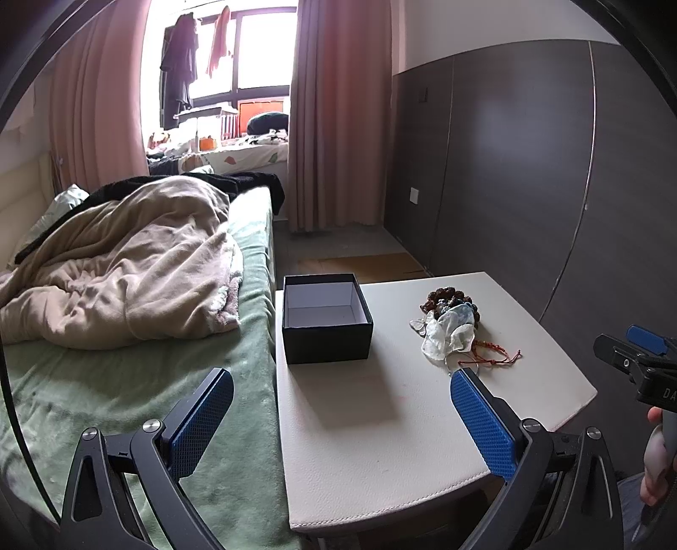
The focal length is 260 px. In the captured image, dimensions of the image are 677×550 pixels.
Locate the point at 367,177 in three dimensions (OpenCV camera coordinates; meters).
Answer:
(0.184, -0.786, 1.618)

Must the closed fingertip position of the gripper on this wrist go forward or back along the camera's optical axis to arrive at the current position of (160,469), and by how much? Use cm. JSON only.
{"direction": "back", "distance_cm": 8.7}

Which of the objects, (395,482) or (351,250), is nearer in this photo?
(395,482)

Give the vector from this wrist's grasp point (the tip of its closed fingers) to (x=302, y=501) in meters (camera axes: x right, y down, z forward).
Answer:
(-0.033, 0.148, 0.044)

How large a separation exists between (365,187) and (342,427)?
1.669 metres

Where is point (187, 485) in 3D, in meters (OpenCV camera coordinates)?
(-0.151, 0.188, 0.171)

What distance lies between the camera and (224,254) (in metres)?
0.511

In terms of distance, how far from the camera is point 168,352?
1.016 ft

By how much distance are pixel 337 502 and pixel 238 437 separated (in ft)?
0.403

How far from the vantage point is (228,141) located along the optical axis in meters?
1.824

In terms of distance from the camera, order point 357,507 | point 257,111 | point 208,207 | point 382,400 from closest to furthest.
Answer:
point 357,507, point 382,400, point 208,207, point 257,111

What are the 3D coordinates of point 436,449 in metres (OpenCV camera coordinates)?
(0.098, 0.158, 0.220)

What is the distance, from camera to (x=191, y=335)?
0.325m

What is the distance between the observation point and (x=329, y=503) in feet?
0.575

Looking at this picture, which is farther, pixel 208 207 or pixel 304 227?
pixel 304 227

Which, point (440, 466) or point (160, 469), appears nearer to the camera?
point (160, 469)

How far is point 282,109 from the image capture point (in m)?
1.947

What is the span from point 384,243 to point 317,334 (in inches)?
59.36

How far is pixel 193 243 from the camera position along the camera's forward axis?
0.474 m

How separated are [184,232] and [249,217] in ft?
1.137

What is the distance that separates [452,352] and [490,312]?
0.138 m

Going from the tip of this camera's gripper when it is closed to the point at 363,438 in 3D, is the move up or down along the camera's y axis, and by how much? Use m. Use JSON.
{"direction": "down", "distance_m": 0.112}

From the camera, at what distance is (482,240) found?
0.935 m

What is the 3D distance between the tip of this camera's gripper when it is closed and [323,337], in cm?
16.5

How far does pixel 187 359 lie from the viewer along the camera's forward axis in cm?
30.5

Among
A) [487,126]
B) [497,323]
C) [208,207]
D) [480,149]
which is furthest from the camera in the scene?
[480,149]

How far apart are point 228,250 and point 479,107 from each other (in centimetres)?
107.7
